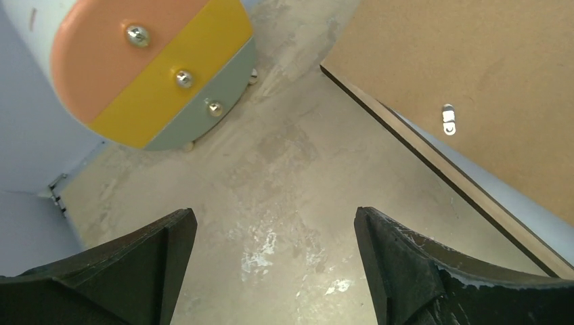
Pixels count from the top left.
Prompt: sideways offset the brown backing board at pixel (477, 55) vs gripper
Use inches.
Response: 5.6 in to the right

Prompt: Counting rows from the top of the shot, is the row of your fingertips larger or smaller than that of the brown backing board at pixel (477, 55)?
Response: larger

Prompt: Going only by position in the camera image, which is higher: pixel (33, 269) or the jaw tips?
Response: the jaw tips

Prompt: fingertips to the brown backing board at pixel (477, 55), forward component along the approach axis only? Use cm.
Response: ~11.7 cm

